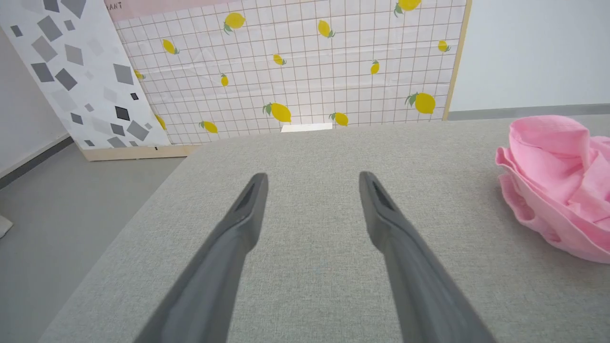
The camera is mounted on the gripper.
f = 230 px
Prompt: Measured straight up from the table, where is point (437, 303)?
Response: ~16.6 centimetres.

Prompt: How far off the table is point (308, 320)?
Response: ~0.0 centimetres.

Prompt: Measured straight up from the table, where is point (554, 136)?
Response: ~6.6 centimetres.

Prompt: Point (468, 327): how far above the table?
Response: ~16.6 centimetres.

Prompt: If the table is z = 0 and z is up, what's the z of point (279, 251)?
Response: ~0.0 centimetres.

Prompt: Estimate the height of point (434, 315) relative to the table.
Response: ~16.6 centimetres.

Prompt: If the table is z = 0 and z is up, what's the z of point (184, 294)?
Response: ~17.7 centimetres.

